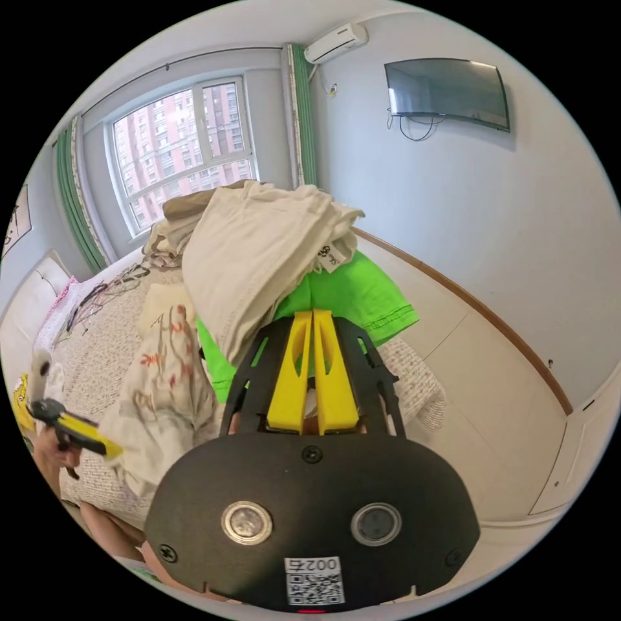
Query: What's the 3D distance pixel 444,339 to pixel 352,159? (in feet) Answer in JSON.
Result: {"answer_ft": 7.8}
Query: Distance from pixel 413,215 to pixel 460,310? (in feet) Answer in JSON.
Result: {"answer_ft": 3.7}
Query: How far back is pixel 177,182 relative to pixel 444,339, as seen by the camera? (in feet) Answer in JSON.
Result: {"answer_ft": 1.6}
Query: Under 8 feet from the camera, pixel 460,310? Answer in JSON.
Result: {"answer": true}
